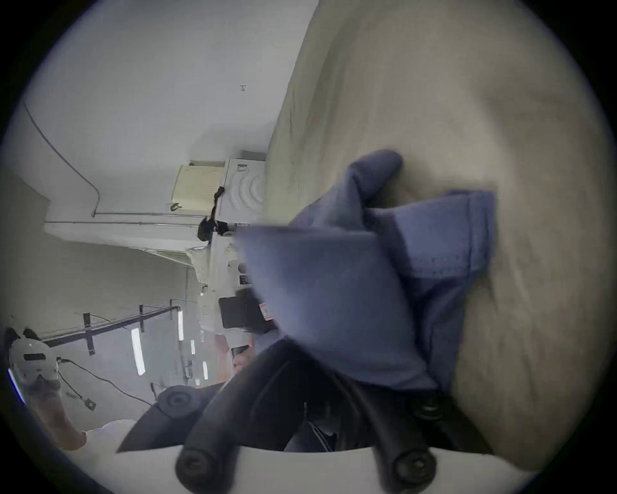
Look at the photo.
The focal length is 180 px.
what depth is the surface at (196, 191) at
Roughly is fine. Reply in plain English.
The surface at (196, 191) appears at a camera distance of 134 cm.

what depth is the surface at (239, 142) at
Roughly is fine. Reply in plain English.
The surface at (239, 142) appears at a camera distance of 126 cm.

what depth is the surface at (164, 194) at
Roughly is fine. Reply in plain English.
The surface at (164, 194) appears at a camera distance of 180 cm.

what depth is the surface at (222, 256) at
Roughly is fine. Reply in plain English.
The surface at (222, 256) appears at a camera distance of 111 cm.

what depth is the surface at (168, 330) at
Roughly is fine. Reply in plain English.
The surface at (168, 330) appears at a camera distance of 262 cm.

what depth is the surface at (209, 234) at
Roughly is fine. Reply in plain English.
The surface at (209, 234) appears at a camera distance of 122 cm.

